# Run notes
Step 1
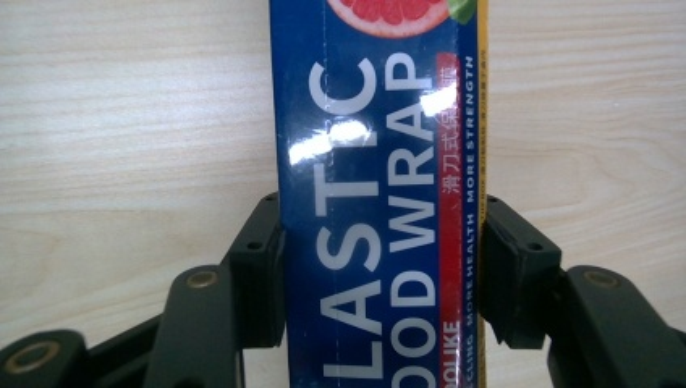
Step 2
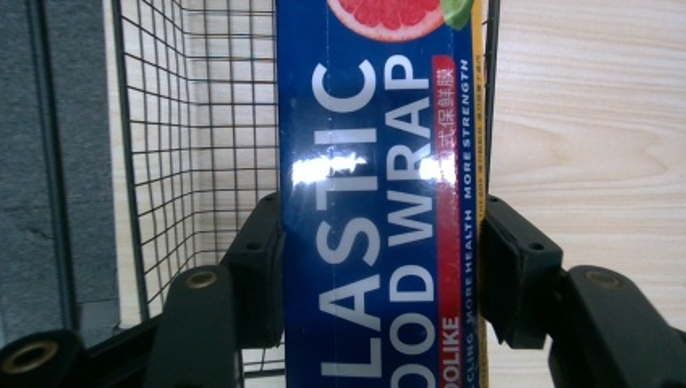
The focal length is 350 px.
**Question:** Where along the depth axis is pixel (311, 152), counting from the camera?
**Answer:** 8.0 cm

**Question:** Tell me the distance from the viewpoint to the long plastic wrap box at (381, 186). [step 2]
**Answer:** 8.0 cm

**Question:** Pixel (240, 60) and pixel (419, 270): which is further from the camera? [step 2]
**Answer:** Pixel (240, 60)

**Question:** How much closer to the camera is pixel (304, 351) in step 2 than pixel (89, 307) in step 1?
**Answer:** 6.6 cm

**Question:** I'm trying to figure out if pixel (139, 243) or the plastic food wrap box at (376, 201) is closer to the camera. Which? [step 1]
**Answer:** The plastic food wrap box at (376, 201)

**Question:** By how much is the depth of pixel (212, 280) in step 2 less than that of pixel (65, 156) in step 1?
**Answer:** 7.2 cm

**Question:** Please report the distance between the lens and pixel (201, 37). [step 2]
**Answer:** 20.3 cm

